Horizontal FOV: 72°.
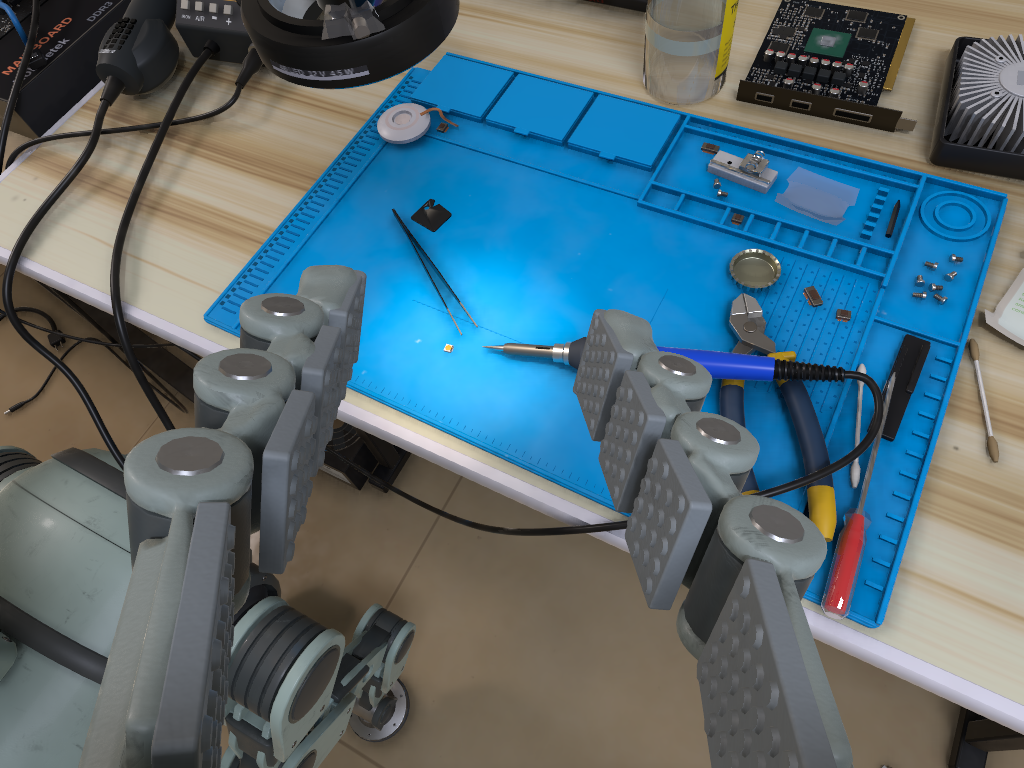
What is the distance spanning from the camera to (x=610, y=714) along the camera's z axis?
1.014 metres

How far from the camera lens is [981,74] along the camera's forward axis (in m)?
0.471

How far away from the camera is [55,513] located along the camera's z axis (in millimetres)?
585

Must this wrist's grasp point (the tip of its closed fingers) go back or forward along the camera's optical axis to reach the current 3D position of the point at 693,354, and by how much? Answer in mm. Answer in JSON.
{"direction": "forward", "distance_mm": 248}

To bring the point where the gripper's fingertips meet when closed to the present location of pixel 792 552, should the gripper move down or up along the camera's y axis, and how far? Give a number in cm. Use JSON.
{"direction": "down", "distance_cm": 2.6}

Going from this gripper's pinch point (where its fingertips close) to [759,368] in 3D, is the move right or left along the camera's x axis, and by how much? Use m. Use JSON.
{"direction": "right", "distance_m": 0.143}

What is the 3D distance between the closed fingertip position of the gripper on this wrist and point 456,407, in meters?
0.279

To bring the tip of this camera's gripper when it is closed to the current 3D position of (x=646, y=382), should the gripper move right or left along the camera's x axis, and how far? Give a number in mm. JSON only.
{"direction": "right", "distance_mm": 33}

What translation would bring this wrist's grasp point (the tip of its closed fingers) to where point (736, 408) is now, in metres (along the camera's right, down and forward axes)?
(0.132, 0.017, 0.242)

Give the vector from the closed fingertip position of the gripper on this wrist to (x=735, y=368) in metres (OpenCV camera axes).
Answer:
(0.131, -0.006, 0.240)

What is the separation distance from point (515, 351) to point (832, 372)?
17.9 cm

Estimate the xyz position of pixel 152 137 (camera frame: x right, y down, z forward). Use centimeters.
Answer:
(-30.1, -20.6, 59.0)

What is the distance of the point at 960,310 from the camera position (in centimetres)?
41.9

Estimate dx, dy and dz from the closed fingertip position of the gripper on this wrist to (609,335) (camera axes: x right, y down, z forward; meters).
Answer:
(0.028, -0.008, 0.002)

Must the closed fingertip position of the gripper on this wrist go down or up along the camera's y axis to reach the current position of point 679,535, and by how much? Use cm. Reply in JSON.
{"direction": "down", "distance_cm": 2.6}

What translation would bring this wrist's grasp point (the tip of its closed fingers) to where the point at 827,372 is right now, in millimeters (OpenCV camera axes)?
(177, -3, 229)

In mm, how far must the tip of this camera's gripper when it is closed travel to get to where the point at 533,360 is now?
288

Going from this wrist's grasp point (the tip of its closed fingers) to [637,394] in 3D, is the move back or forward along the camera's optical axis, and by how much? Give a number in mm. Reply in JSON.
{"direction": "back", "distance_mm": 19}
